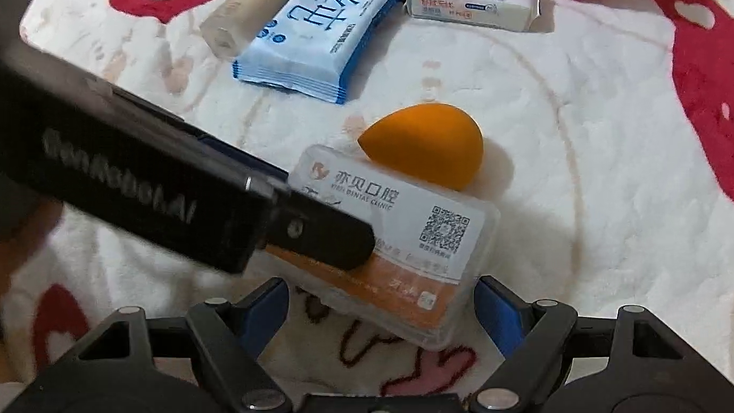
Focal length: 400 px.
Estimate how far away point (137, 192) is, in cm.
6.0
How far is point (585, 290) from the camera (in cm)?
15.0
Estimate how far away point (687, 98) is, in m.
0.182
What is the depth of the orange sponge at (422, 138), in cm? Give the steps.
Physical size ~ 4.9 cm
Edge pixels: (374, 123), (483, 158)
Size in the image = sqrt((483 - 374)**2 + (158 - 123)**2) = 114 px
Distance from the camera = focal length * physical size / size in the image = 400 * 4.9 / 114 = 17.2 cm
